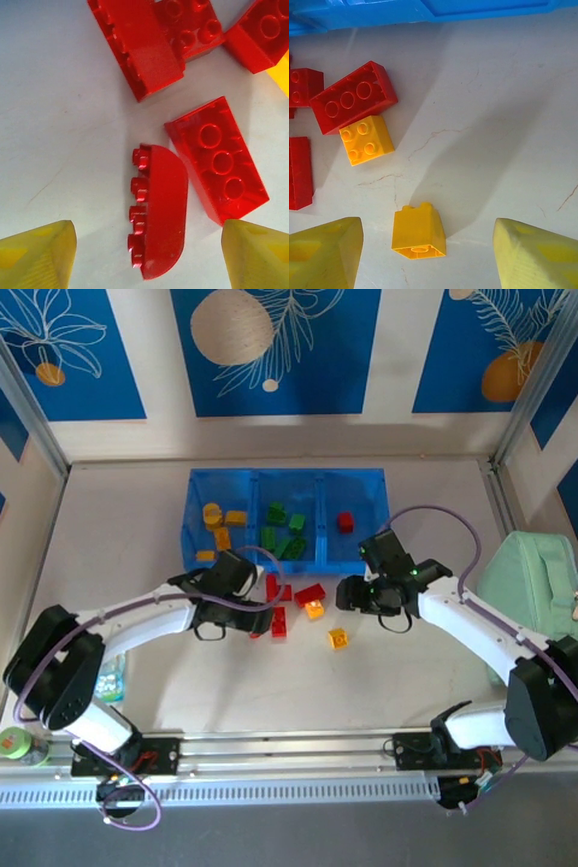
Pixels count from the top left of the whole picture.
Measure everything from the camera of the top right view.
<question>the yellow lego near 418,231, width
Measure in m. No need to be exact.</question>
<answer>Approx. 0.04 metres</answer>
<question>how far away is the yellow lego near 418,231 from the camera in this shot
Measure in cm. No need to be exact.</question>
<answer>Approx. 17 centimetres</answer>
